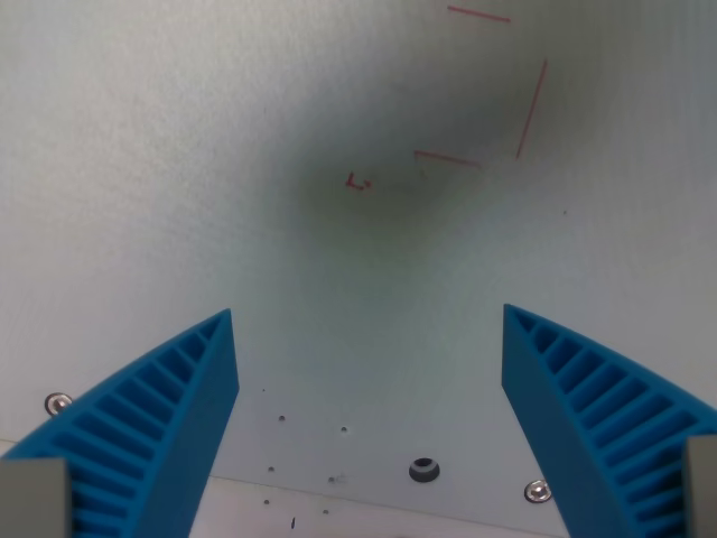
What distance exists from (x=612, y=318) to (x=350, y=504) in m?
0.193

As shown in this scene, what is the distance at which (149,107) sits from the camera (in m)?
0.320

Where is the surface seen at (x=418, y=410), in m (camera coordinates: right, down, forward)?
(0.034, 0.074, 0.396)

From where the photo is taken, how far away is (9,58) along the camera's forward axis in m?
0.311

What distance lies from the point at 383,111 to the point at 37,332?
22.0 cm

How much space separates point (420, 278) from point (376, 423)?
0.316 ft

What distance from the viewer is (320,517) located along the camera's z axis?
42.9cm

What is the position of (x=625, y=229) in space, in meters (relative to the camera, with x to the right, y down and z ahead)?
(0.135, -0.028, 0.348)

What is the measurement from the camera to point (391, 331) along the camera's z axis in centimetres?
37.3

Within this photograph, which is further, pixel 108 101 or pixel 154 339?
pixel 154 339

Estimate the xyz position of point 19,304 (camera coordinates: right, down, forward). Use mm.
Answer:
(-181, 11, 364)

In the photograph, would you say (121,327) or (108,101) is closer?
(108,101)

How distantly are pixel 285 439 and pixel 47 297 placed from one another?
0.154 m

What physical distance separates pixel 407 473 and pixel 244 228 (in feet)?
0.597

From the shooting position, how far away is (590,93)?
0.319 m

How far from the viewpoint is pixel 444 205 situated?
34.2cm

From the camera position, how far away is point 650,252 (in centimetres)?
35.4

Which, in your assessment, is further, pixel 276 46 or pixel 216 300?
pixel 216 300

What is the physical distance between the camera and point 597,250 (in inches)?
13.91

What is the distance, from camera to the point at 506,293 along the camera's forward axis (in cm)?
36.3

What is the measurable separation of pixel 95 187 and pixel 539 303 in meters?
0.235
